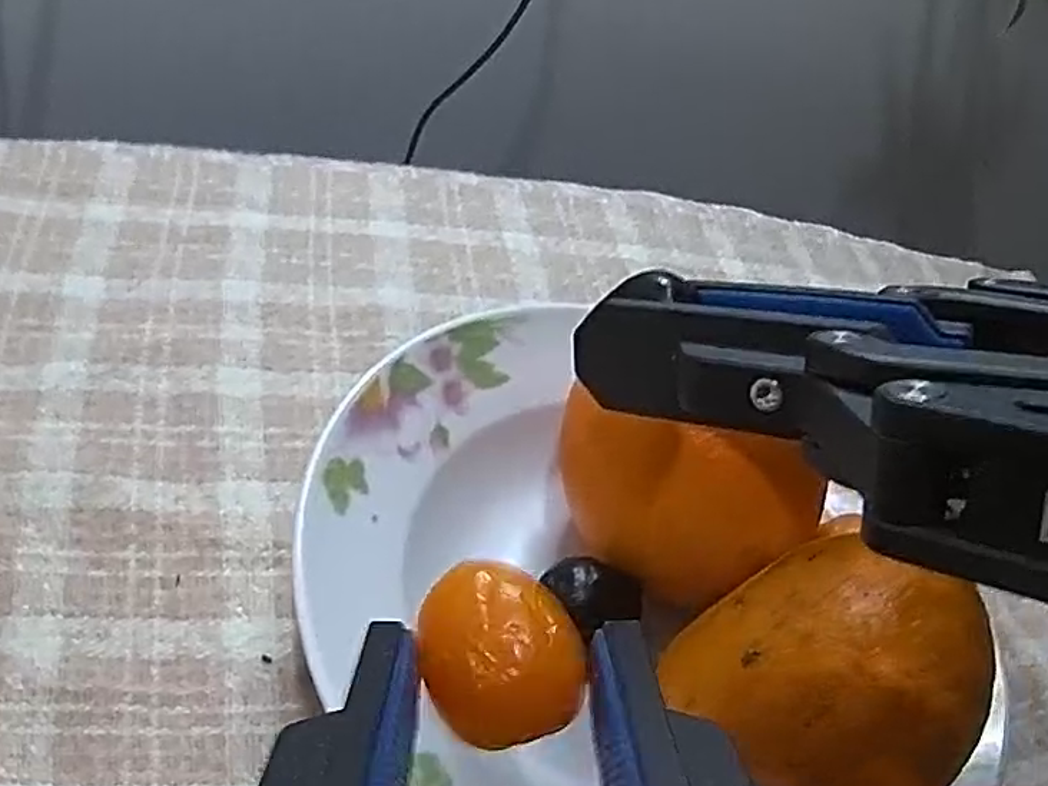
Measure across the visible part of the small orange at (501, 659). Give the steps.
True span ≈ 2.8 cm
Opposite edges: (455, 566), (540, 736)
Apparent span = √((540 − 455)² + (736 − 566)²) = 190 px
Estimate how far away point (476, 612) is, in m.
0.122
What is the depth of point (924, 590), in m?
0.136
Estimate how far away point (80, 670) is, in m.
0.164
